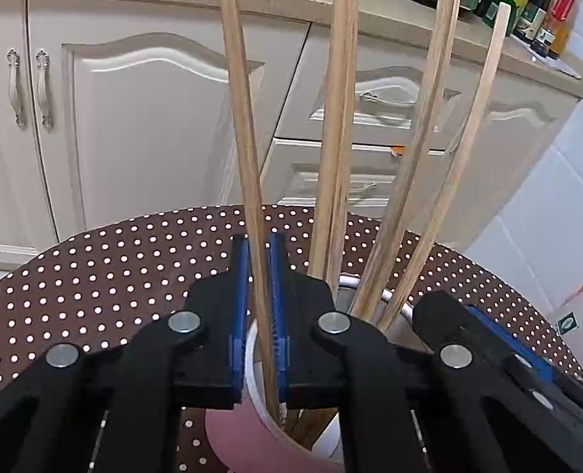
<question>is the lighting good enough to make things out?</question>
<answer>yes, it's lit well enough to see everything clearly.</answer>
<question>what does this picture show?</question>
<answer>it shows a black gripper close to a pink cup of wooden sticks on a polka dot surface, with light-coloured cabinets behind.</answer>
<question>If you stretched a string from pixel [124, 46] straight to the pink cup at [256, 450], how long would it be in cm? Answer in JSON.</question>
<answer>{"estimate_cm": 49.6}</answer>
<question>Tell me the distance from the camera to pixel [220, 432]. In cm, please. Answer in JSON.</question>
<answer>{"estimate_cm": 16.8}</answer>
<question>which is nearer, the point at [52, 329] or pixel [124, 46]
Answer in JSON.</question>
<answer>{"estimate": "point at [52, 329]"}</answer>
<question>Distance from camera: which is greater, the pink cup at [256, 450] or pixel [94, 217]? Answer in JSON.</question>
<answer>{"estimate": "pixel [94, 217]"}</answer>
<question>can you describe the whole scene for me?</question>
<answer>a pink cup with a white inside holds several thin wooden sticks, and it's sitting on a dark surface with white polka dots. black gripper parts reach in from the bottom of the view. behind it are pale cabinets with a countertop on top.</answer>
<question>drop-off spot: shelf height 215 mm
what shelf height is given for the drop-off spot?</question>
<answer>the shelf height is given as 215 mm.</answer>
